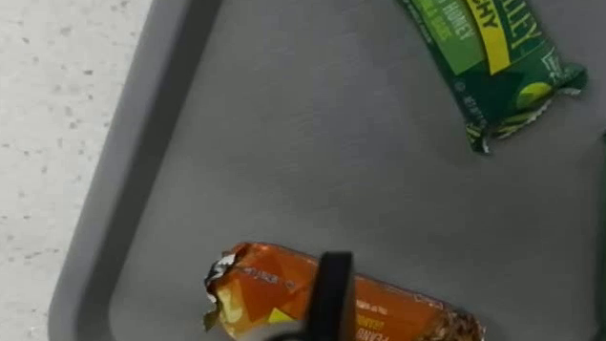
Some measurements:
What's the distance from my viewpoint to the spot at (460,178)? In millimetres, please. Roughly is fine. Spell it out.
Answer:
Two hundred eighty-seven millimetres.
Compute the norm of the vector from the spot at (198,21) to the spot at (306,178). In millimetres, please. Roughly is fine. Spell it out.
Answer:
Seventy-four millimetres.
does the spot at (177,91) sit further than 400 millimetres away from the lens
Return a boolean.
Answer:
False
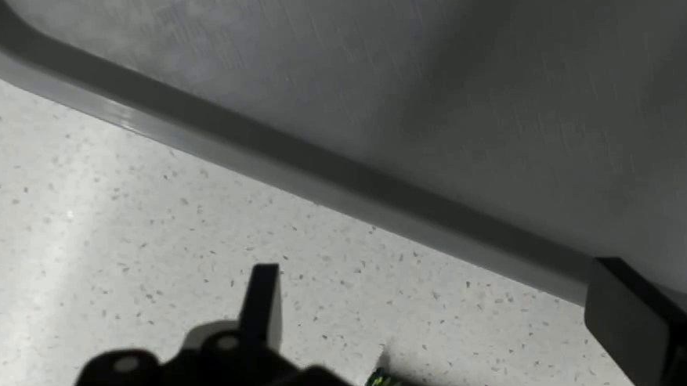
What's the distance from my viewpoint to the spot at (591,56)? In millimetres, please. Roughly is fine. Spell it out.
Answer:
Two hundred forty-four millimetres.
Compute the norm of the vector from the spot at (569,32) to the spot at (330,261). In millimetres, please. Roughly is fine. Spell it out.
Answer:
One hundred forty-two millimetres.
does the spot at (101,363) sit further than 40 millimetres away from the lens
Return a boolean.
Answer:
True
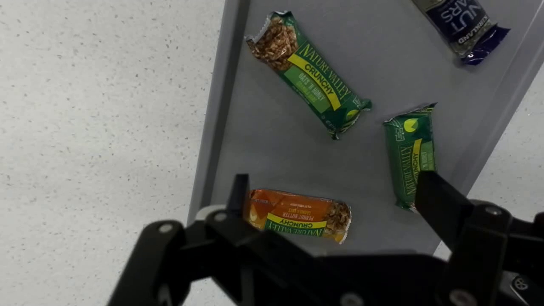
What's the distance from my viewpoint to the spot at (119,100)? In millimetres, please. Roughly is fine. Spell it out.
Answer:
Two hundred ninety-five millimetres.
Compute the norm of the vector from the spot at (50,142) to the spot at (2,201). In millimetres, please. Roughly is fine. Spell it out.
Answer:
Ninety-two millimetres.
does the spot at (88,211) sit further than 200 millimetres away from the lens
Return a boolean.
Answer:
True
